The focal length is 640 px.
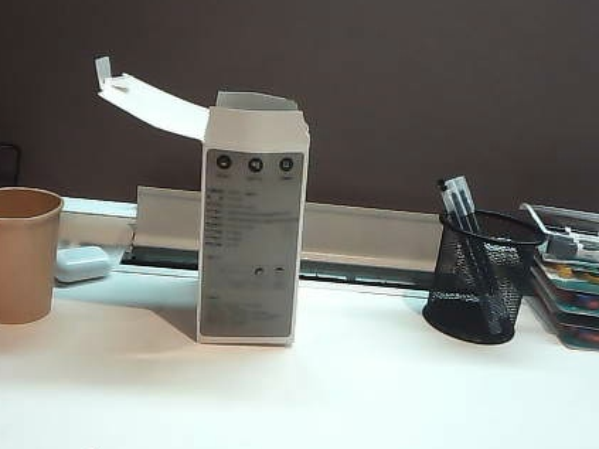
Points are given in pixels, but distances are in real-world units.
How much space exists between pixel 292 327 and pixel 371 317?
4.12 inches

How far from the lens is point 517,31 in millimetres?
705

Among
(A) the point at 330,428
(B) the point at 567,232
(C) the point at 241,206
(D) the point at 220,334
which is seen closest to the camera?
(A) the point at 330,428

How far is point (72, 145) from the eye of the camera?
718mm

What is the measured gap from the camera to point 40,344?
0.482 meters

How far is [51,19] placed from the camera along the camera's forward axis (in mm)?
671

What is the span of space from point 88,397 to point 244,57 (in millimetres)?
408

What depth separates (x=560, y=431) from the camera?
0.463m

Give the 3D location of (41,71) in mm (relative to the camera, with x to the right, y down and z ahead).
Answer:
(-278, -165, 688)

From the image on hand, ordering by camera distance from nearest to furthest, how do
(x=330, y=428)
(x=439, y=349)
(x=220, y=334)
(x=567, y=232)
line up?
(x=330, y=428), (x=220, y=334), (x=439, y=349), (x=567, y=232)

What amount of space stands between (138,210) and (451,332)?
36.2 centimetres

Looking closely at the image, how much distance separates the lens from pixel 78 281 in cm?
58.7

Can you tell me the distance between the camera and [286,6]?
2.234 ft

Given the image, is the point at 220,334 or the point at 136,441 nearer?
the point at 136,441

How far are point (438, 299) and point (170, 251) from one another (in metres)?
0.282

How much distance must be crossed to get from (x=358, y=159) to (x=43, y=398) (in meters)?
0.444

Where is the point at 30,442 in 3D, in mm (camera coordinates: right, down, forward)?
(-162, 131, 381)

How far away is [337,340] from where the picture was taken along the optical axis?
54.4 cm

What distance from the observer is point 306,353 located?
0.517 metres

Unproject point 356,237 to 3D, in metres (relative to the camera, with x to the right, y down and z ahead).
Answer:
(0.065, 0.015, 0.742)

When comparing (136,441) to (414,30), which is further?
(414,30)

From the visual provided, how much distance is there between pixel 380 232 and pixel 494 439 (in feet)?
1.088

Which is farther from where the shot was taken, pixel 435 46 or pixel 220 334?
pixel 435 46
